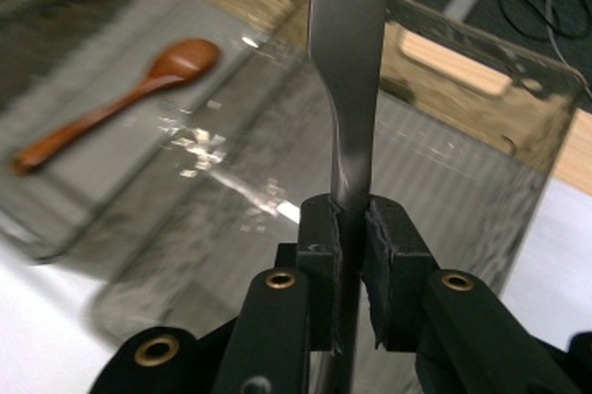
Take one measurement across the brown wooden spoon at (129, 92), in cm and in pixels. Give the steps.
True size ≈ 17.7 cm
Opposite edges: (15, 157), (214, 45)
Size in the image = √((214 - 15)² + (157 - 45)²) = 228 px
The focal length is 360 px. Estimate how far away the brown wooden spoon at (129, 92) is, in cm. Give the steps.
Distance = focal length · true size / size in the image = 360 · 17.7 / 228 = 27.9 cm
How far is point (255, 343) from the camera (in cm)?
5.4
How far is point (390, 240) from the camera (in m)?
0.079
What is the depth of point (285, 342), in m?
0.054
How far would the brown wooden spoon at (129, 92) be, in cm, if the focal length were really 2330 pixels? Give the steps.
Distance = focal length · true size / size in the image = 2330 · 17.7 / 228 = 180.9 cm
